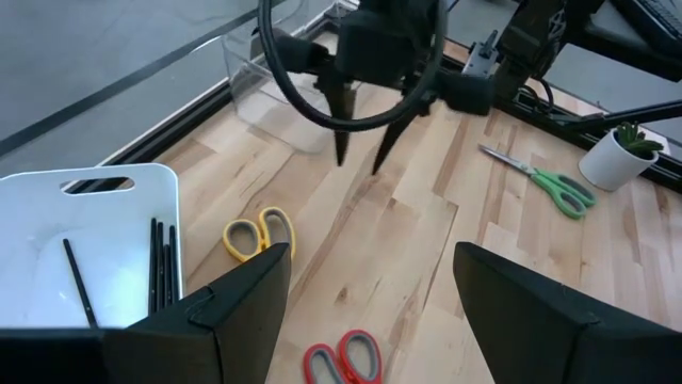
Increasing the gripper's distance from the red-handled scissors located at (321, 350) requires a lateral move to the right.
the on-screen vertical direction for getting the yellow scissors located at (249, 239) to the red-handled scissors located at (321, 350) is down
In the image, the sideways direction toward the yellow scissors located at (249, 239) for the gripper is left.
